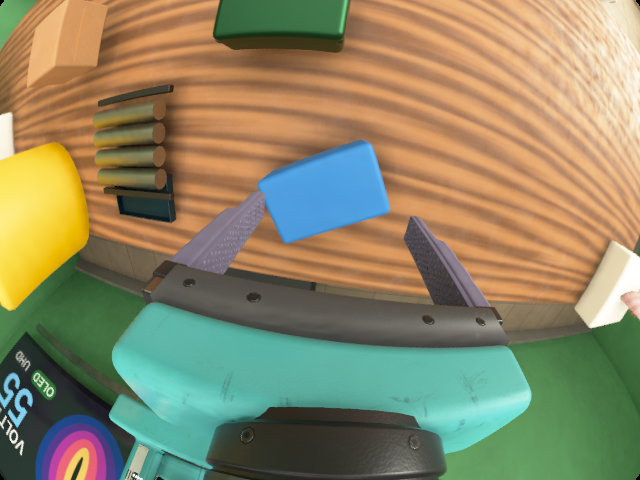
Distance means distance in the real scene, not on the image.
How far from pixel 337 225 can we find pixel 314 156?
0.335 ft

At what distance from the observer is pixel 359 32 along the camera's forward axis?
0.846 ft

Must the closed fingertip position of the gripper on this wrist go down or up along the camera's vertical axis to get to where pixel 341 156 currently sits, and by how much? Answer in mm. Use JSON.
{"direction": "up", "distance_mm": 80}

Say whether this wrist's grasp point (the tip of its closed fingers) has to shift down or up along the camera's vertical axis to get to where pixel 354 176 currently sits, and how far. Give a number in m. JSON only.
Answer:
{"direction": "up", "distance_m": 0.058}

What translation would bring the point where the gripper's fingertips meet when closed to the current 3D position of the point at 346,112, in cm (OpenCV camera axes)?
(2.5, -16.9, 11.4)

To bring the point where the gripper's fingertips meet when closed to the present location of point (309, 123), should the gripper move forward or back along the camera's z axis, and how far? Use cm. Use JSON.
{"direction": "forward", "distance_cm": 12.6}

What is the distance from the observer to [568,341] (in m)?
1.417

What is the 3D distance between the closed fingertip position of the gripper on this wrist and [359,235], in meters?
0.215

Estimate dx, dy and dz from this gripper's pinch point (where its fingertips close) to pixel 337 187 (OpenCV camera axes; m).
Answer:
(0.007, -0.045, 0.090)

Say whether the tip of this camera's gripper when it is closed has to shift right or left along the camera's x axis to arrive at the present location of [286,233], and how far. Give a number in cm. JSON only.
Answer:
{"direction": "left", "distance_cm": 6.2}

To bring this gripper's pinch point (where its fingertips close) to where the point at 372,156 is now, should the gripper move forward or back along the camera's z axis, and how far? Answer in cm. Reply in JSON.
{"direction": "forward", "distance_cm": 6.9}

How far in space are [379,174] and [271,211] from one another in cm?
15.1

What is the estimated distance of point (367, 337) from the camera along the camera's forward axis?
2.52 inches

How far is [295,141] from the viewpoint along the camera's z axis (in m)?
0.347

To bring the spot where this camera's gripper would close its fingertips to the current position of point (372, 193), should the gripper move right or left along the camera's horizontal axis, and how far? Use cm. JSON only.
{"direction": "right", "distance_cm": 5.2}

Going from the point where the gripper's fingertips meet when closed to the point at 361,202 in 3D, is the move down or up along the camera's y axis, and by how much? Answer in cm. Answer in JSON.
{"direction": "up", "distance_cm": 2.7}

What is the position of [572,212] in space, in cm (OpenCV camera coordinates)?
(60.9, -6.6, 34.1)

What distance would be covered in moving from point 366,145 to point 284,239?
17.0 cm

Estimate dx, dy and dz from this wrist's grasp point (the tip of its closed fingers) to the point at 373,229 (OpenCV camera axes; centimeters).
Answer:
(7.8, 0.3, 20.0)

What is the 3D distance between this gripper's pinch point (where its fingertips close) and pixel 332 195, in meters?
0.102
